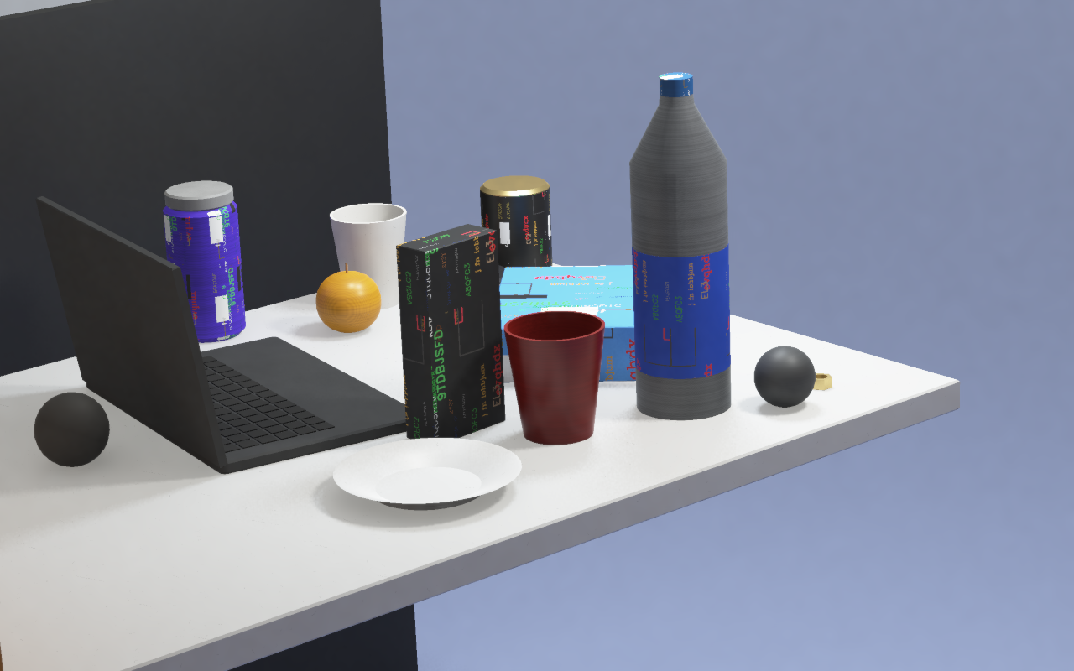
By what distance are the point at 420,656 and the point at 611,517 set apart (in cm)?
130.1

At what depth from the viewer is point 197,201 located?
9.166 feet

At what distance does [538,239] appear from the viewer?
2.96m

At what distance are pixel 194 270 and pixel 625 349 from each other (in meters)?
0.46

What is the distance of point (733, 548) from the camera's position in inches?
155.23

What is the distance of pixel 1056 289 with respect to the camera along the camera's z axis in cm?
506.5

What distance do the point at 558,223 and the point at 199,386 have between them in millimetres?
3221

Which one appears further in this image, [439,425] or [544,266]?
[544,266]

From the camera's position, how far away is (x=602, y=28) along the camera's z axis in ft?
24.55

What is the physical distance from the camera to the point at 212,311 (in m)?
2.83

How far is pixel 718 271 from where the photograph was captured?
99.72 inches

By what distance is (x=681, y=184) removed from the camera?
2493 mm

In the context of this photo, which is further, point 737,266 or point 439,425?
point 737,266

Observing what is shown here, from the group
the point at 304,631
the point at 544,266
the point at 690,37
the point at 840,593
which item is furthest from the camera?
the point at 690,37

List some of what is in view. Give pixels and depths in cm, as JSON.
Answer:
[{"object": "box", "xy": [451, 332], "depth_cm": 250.5}, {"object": "nut", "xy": [823, 382], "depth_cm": 262.3}]

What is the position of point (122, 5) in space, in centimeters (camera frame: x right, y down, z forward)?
(-44.3, -35.3, 300.1)

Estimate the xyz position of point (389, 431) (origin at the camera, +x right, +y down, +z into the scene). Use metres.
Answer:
(-0.134, 0.087, 2.549)

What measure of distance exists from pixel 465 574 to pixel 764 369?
1.375ft
